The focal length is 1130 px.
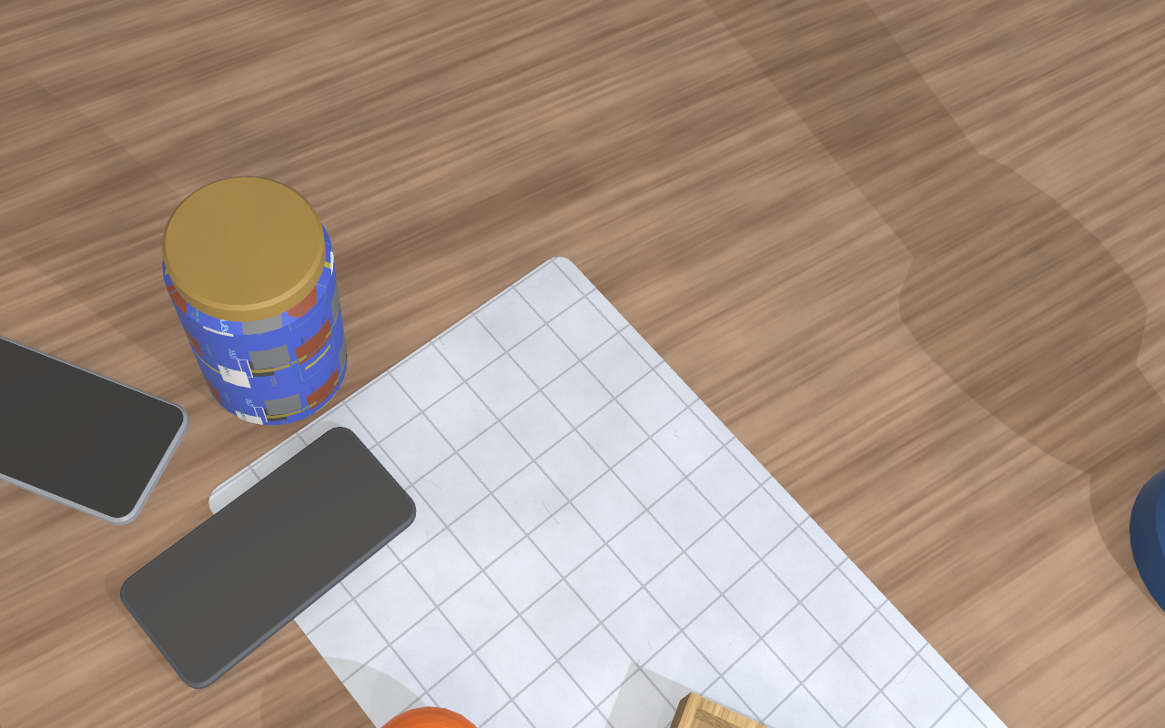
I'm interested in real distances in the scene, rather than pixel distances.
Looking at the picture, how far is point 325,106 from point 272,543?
0.980 ft

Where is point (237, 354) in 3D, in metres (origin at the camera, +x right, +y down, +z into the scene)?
(-0.170, -0.005, 0.554)

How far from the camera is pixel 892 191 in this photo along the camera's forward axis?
771 millimetres

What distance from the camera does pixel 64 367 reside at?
24.94 inches

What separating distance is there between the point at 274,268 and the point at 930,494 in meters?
0.403

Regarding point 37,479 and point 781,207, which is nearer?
point 37,479

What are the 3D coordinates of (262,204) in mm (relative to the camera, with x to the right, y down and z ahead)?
(-154, -77, 543)

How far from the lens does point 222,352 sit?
1.823 feet

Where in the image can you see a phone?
(267,556)

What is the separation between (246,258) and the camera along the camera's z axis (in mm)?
529

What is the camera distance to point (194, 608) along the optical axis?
0.586 m

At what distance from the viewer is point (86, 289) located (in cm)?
66.4

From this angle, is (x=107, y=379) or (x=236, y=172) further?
(x=236, y=172)

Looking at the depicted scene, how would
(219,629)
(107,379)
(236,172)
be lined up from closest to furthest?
(219,629) → (107,379) → (236,172)

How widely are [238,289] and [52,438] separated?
177 mm

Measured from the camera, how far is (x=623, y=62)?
31.06 inches

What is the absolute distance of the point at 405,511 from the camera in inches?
24.49

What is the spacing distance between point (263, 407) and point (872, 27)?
52.2cm
